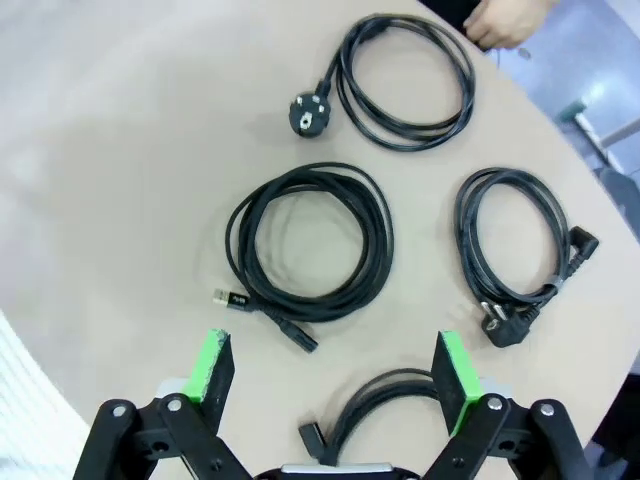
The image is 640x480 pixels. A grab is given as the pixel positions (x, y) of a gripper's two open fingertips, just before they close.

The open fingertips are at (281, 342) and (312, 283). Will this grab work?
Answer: Yes

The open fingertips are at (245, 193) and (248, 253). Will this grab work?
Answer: No

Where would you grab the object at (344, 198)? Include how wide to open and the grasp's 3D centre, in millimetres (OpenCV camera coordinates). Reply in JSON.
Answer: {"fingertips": [[216, 222], [275, 255]], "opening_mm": 59, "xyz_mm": [-65, -10, 308]}

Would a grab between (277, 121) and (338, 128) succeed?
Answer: Yes

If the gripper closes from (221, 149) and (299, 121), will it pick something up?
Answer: No

